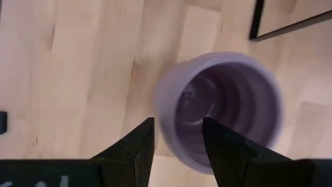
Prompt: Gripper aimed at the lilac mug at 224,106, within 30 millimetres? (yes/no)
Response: No.

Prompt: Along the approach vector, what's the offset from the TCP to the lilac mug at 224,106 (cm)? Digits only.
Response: 6.7

